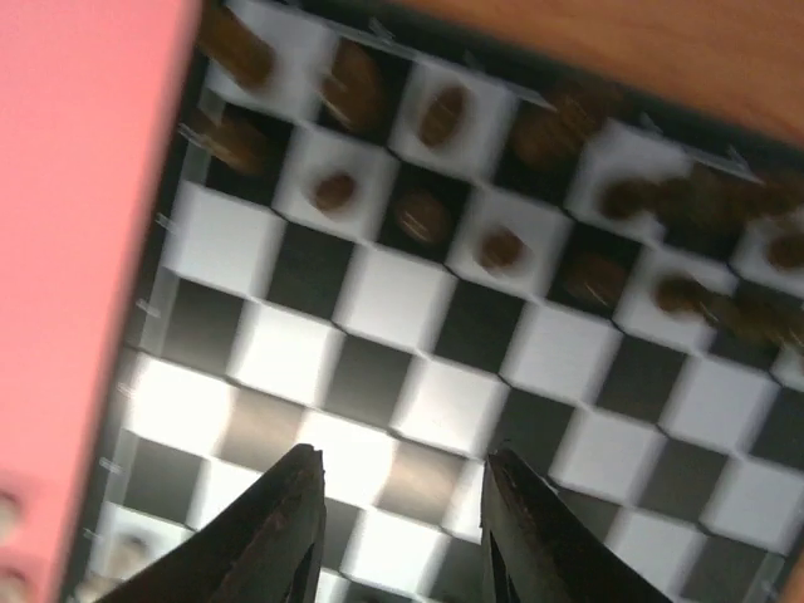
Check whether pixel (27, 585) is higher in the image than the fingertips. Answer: no
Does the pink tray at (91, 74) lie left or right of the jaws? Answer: left
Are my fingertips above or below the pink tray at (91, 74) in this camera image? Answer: below
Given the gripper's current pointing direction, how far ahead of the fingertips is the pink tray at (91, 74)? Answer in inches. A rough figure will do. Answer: roughly 5 in
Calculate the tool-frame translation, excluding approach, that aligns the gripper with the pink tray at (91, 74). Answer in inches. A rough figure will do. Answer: 5 in left; 3 in up
